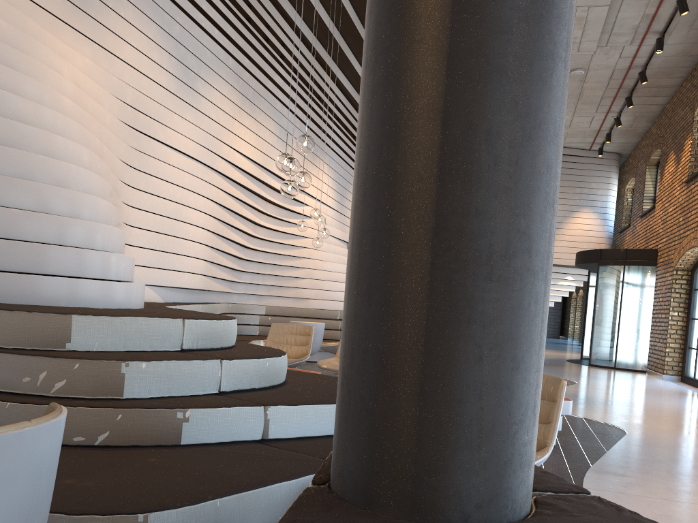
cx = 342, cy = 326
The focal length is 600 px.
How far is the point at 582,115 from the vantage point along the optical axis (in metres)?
14.9

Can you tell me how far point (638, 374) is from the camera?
1279 cm

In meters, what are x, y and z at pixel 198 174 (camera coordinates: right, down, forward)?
(-1.63, -1.72, 6.79)

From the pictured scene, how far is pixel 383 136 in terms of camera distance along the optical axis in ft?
3.29

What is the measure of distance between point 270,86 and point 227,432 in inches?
273

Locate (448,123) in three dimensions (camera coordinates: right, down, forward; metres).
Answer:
(0.17, -0.32, 0.94)

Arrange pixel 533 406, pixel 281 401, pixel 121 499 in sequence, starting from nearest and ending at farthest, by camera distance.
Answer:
pixel 533 406 < pixel 121 499 < pixel 281 401

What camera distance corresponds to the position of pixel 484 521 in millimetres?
973

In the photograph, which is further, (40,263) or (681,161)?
(681,161)

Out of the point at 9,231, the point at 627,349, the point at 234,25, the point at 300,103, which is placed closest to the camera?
the point at 9,231

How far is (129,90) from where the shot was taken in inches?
215

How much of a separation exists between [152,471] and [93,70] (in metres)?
4.05

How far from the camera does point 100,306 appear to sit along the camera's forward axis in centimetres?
354

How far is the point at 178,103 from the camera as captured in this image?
627 cm

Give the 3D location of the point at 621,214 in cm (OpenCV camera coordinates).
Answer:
(862, -345, 1856)

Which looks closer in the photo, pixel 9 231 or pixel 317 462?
pixel 317 462

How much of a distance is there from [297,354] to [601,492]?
3.93 meters

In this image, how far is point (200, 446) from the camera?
8.68ft

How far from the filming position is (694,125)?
1144cm

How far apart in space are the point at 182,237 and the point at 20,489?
220 inches

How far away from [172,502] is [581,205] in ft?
60.4

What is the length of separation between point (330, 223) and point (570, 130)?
8.45m

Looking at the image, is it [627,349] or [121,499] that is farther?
[627,349]
